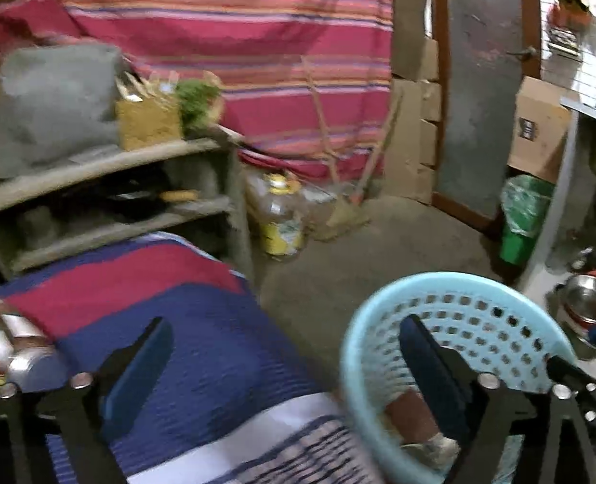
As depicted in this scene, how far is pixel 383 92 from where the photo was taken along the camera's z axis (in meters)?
1.368

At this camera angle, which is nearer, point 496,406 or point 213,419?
point 496,406

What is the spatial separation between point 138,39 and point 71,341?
0.984 metres

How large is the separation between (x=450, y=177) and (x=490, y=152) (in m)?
0.293

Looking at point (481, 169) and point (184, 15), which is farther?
point (481, 169)

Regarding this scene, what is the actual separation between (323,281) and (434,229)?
2.320 feet

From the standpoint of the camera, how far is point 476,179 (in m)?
1.322

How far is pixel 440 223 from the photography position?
1.445 metres

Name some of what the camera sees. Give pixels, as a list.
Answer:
- metal flask (19, 356)

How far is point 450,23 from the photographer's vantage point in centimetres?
105.6

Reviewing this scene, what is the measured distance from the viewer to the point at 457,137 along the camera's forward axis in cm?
132.1

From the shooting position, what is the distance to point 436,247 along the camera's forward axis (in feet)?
4.147

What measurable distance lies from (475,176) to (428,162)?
0.971ft

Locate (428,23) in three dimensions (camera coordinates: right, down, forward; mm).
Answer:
(704, -1143, 1147)

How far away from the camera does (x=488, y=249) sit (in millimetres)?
1238

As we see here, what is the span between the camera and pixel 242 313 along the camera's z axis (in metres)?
0.290

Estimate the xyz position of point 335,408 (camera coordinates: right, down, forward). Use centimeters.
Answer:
(2.9, 12.3, 19.5)
